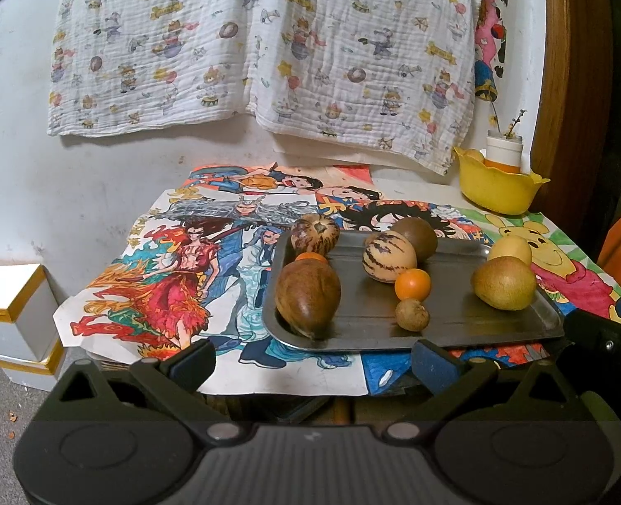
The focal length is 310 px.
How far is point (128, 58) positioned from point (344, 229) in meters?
0.572

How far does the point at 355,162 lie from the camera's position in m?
0.637

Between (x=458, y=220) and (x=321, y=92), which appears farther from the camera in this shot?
(x=321, y=92)

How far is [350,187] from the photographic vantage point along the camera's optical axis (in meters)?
0.584

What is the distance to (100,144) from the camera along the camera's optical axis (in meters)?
0.556

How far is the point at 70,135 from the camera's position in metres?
0.528

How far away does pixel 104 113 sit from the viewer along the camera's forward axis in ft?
1.677

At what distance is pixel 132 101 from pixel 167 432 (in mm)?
681

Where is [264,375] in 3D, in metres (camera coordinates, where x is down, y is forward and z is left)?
(0.083, 0.195, 0.032)

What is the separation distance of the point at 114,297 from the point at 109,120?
510 mm

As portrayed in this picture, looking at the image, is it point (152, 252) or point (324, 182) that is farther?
point (324, 182)

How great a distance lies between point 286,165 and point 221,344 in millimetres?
487

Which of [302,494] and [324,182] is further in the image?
[324,182]

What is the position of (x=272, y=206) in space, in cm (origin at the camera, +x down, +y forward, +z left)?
(-7.0, 46.3, 5.8)

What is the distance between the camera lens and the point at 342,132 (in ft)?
1.912

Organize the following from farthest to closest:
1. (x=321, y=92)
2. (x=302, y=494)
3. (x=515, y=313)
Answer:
(x=321, y=92), (x=515, y=313), (x=302, y=494)

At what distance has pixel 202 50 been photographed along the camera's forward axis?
0.474 m

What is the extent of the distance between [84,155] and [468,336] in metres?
0.810

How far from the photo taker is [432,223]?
1.527 feet

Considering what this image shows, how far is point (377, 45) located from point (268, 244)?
0.461 metres

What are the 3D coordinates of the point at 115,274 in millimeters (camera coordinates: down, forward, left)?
(21, 282, 210)

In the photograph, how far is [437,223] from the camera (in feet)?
1.540

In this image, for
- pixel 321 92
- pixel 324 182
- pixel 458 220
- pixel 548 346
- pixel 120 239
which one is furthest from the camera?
pixel 120 239
